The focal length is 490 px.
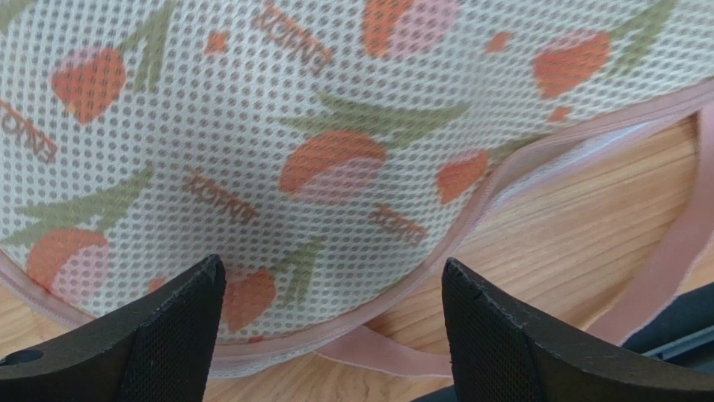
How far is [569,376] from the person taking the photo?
0.070 metres

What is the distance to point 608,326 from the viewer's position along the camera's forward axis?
199 mm

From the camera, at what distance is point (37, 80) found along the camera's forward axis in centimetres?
13.8

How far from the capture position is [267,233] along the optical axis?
14.3 centimetres

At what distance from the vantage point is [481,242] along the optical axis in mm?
196

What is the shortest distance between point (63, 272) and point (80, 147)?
0.040 m

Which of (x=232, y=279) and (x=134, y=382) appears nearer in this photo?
(x=134, y=382)

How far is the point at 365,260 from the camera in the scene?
0.494 ft

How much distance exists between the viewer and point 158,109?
0.440ft

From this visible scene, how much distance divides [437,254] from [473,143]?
1.49 inches

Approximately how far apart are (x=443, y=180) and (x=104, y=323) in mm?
98

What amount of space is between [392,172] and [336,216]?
2.1cm

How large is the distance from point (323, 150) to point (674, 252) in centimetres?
15.5

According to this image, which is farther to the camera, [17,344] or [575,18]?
[17,344]

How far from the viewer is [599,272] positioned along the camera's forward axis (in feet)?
0.651

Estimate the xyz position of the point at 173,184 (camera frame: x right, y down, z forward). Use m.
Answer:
(-0.053, -0.005, 0.138)

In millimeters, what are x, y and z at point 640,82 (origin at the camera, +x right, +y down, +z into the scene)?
(83, -35, 146)

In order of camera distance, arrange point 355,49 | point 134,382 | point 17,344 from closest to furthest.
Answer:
1. point 134,382
2. point 355,49
3. point 17,344

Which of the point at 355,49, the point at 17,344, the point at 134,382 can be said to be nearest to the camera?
the point at 134,382

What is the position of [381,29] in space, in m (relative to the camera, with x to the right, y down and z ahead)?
(0.006, -0.046, 0.132)

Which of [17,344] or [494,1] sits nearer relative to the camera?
[494,1]

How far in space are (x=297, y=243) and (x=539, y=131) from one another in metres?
0.081

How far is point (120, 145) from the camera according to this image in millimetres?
136
